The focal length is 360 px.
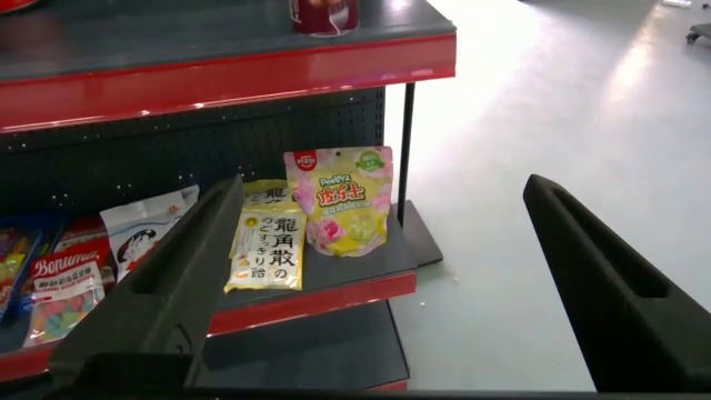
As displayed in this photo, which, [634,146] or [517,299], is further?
[634,146]

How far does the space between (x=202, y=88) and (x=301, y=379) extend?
82.2 cm

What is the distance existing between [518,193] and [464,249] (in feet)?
1.30

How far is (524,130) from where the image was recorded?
1835 mm

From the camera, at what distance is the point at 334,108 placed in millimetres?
743

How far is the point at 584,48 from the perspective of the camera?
7.879 ft

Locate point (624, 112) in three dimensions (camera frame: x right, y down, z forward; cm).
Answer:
(140.3, -47.1, 194.2)

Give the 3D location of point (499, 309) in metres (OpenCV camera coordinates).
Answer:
(0.459, 0.352, 1.201)

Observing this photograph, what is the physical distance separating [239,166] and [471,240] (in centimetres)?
93.5

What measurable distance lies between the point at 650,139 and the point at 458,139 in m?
0.95

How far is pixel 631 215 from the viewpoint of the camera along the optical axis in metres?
1.49

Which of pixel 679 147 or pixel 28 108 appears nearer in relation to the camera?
pixel 28 108

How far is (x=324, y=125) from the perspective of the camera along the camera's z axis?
76.3 centimetres

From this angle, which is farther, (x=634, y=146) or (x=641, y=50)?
(x=641, y=50)

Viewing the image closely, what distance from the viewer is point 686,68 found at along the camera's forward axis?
7.341ft

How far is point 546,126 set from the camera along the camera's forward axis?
73.38 inches

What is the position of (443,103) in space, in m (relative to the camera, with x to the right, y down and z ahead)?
(0.459, -0.526, 1.976)

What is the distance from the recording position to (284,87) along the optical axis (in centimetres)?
33.5

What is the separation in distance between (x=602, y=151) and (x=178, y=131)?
183.3 centimetres

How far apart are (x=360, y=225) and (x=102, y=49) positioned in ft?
1.44

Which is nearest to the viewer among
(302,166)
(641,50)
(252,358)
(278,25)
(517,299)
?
(278,25)

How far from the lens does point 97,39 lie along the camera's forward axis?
0.35m

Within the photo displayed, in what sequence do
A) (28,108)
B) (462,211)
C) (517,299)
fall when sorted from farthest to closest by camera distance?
(462,211)
(517,299)
(28,108)
